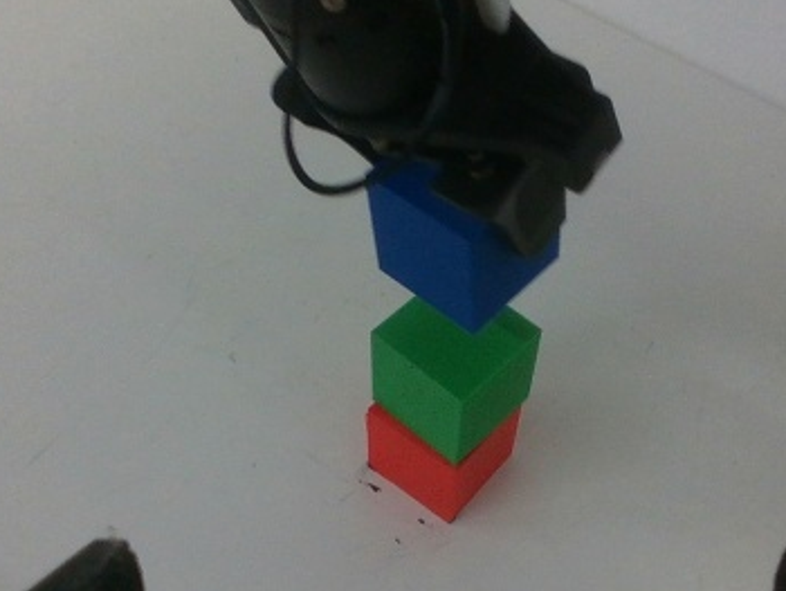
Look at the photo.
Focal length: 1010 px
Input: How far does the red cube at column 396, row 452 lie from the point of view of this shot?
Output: Close to 0.455 metres.
